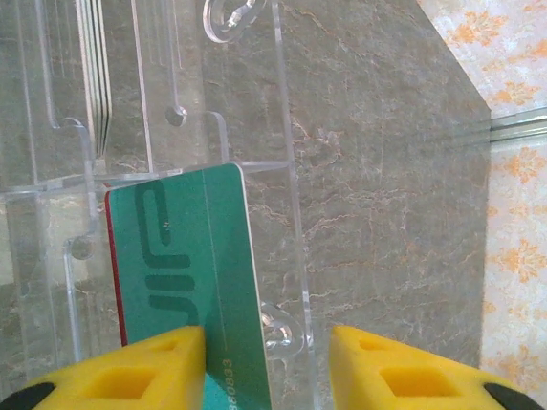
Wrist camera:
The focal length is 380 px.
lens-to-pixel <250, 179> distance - 22.2 centimeters
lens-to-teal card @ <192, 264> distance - 9.3 centimeters
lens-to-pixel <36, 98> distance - 14.6 centimeters
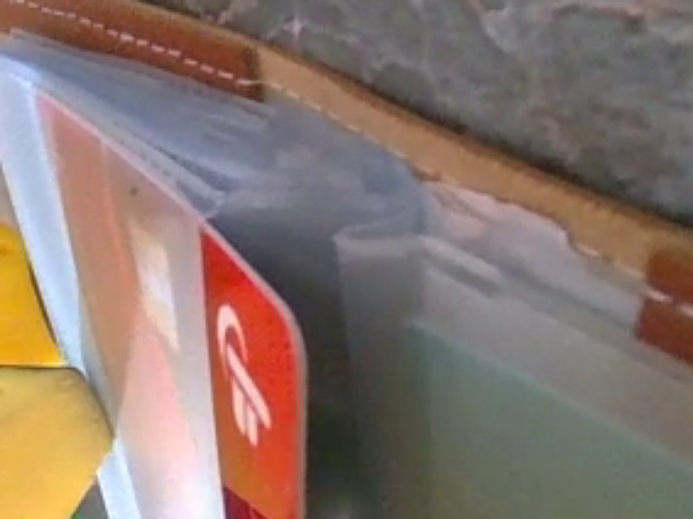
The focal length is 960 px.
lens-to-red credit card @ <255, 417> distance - 7.5 centimeters
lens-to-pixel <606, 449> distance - 6.2 centimeters
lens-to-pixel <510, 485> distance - 7.2 centimeters
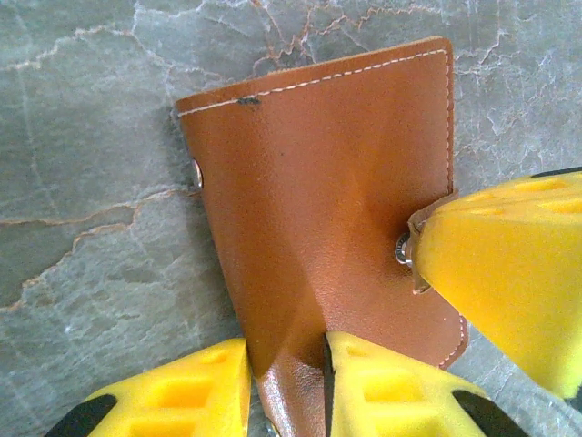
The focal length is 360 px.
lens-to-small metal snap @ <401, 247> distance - 10.2 centimeters
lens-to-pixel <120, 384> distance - 6.7 centimeters
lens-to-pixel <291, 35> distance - 9.4 centimeters
